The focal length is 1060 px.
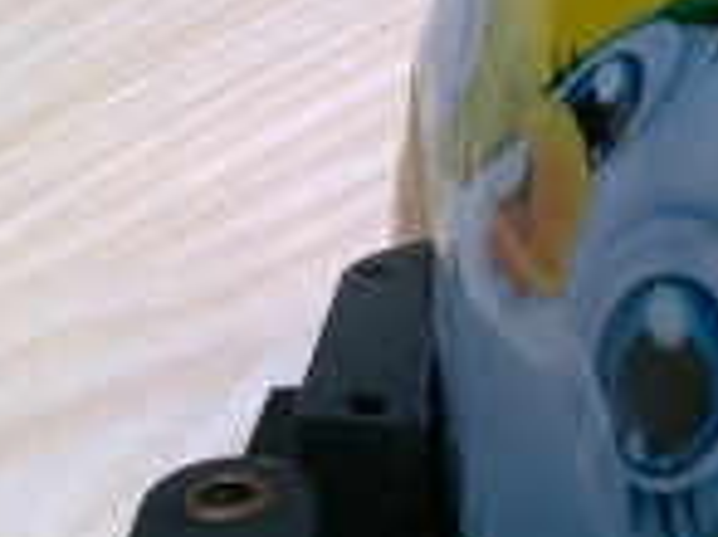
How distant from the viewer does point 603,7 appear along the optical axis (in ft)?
0.238

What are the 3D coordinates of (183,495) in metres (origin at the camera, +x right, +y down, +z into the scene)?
(-0.013, 0.017, 0.080)

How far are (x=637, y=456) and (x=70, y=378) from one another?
0.149 m

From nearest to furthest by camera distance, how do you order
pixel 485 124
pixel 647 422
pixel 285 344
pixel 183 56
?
pixel 647 422 < pixel 485 124 < pixel 285 344 < pixel 183 56

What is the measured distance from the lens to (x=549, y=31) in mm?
78

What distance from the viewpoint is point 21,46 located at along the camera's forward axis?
0.266 m

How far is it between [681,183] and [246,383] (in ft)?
0.459

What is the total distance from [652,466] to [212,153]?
0.183 m

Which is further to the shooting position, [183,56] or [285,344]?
[183,56]

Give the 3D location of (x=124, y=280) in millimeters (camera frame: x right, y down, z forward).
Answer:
(-44, 3, 214)

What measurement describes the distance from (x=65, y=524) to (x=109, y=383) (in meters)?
0.029

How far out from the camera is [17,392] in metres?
0.197

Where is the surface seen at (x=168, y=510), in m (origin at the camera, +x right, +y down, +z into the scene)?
(-0.013, 0.018, 0.078)

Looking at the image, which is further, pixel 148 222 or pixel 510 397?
pixel 148 222

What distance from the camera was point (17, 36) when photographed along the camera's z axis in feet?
0.882

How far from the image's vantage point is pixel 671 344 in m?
0.065

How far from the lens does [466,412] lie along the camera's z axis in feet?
0.287

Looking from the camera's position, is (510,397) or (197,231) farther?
(197,231)

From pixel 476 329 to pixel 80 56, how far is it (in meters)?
0.199

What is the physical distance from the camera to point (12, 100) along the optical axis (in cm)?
25.3

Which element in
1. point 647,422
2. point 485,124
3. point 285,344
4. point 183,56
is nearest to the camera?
point 647,422

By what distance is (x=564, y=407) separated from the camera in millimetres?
74
